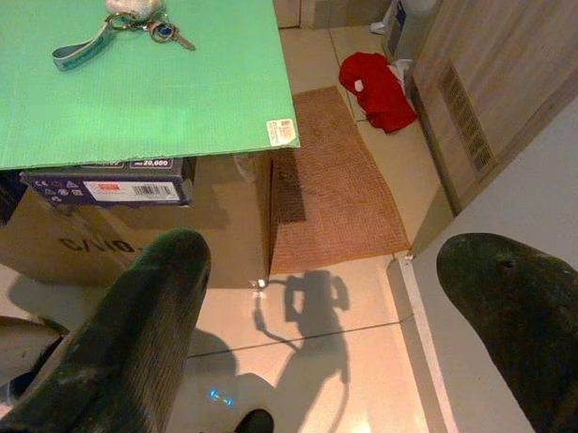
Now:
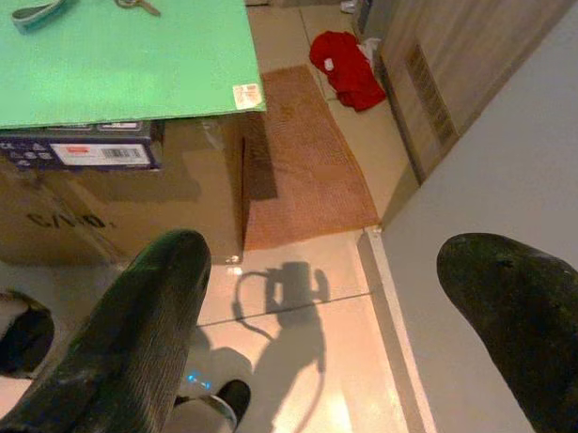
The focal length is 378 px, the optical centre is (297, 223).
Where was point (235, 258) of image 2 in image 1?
[261, 282]
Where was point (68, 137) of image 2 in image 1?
[100, 175]
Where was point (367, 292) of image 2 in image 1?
[397, 321]
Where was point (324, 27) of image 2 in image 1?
[354, 48]
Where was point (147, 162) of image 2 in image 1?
[177, 198]
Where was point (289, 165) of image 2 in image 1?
[318, 188]
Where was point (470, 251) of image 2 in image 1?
on the gripper
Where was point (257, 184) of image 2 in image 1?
[285, 207]
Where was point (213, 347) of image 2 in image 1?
[238, 372]
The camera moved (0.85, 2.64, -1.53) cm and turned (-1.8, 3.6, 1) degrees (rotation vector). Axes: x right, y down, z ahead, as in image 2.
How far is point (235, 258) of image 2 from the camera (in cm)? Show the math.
In image 1: (261, 282)
Lens distortion: small
Corrected for the turn = (261, 282) rotated by (1.8, -3.6, -1) degrees = (238, 271)
Parallax in y = 271 − 258 = 13 px
Pixels from centre = 271 − 223 = 48 px
Depth = (focal length × move down − pixels from centre × move ahead) / parallax = (378 × 2.64 − 48 × (-1.53)) / 13 = (997.92 − (-73.44)) / 13 = 1071.36 / 13 = 82.4 cm
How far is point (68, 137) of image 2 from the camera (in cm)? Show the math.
In image 1: (100, 175)
Lens distortion: small
Corrected for the turn = (100, 175) rotated by (1.8, -3.6, -1) degrees = (67, 165)
Parallax in y = 165 − 137 = 28 px
Pixels from centre = 165 − 223 = -58 px
Depth = (focal length × move down − pixels from centre × move ahead) / parallax = (378 × 2.64 − (-58) × (-1.53)) / 28 = (997.92 − 88.74) / 28 = 909.18 / 28 = 32.5 cm
